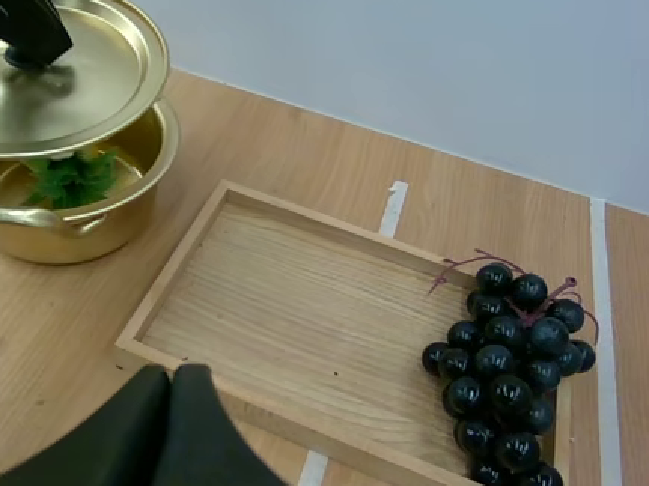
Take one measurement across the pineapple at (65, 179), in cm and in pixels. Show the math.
Actual size ≈ 5.6 cm
Edge pixels: (36, 181), (117, 178)
Apparent size = √((117 - 36)² + (181 - 178)²) = 81 px
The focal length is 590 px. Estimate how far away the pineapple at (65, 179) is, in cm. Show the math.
Distance = focal length · actual size / apparent size = 590 · 5.6 / 81 = 40.8 cm
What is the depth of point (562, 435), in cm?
32.9
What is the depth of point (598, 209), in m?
0.495
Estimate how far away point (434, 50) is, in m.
0.468
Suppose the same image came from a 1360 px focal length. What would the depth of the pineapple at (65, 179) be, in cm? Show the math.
Distance = focal length · actual size / apparent size = 1360 · 5.6 / 81 = 94.0 cm
